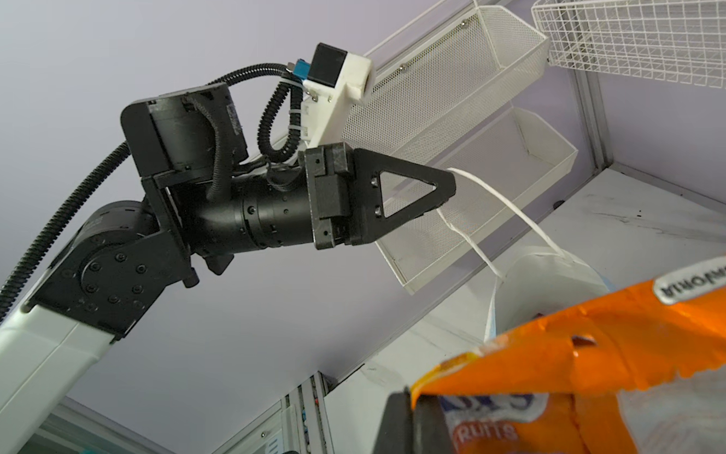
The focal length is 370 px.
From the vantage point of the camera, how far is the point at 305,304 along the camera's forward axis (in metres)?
0.699

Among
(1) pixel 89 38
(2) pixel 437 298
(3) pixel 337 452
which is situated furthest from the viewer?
(2) pixel 437 298

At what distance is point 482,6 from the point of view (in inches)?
19.76

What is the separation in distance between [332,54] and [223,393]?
0.655m

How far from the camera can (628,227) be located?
0.582 metres

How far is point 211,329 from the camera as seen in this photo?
26.40 inches

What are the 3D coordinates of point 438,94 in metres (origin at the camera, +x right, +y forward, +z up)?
(0.120, 0.556, 0.196)

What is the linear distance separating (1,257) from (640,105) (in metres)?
0.976

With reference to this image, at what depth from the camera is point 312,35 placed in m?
0.509

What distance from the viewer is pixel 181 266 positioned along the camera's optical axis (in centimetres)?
27.9

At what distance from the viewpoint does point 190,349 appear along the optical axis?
677 millimetres

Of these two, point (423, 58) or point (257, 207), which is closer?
point (257, 207)

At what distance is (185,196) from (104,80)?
0.310 metres

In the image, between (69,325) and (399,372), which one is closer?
(69,325)

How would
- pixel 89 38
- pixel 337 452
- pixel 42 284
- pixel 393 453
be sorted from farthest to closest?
pixel 337 452, pixel 89 38, pixel 42 284, pixel 393 453

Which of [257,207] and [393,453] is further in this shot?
[257,207]

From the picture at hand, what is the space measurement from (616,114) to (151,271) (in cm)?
75.3

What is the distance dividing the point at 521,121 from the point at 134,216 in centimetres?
56.3

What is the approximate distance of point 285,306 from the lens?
689 mm

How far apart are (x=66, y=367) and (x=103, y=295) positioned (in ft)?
0.165

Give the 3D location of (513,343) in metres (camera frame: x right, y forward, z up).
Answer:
(0.038, 0.091, -0.027)

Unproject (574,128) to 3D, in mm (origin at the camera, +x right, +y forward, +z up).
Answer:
(432, 689, 188)

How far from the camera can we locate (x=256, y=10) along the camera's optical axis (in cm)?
48.4
